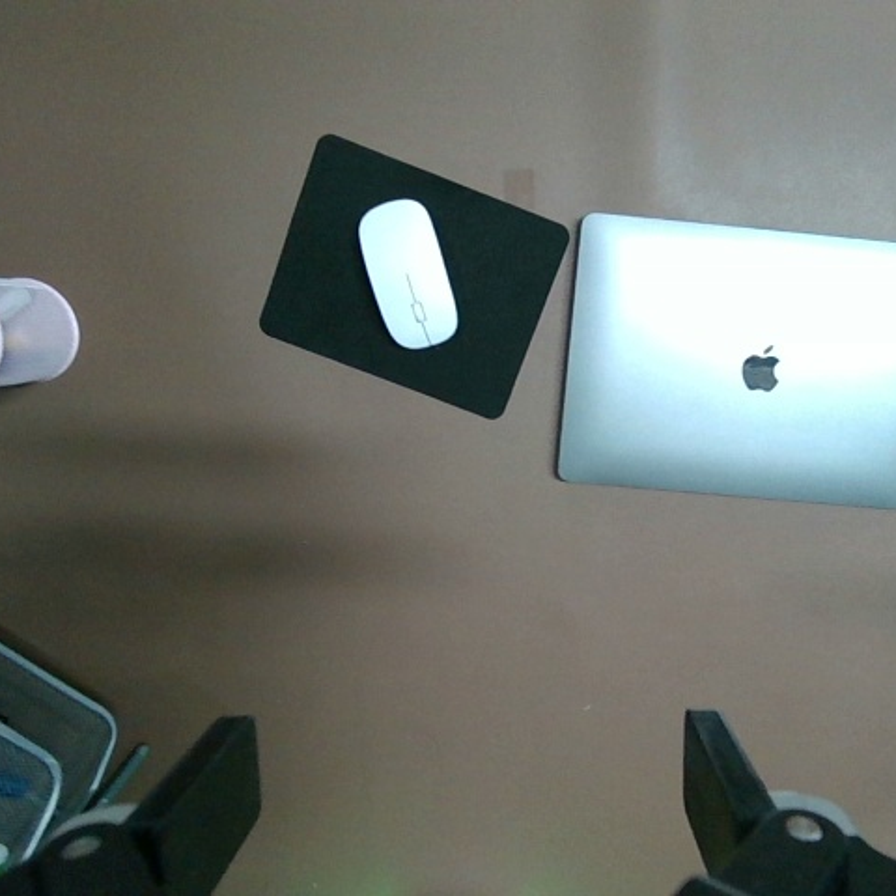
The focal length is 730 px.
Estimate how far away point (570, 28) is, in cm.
53.5
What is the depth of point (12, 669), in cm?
58.3
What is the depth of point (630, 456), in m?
0.58
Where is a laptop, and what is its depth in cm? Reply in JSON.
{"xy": [749, 363], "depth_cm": 57.0}
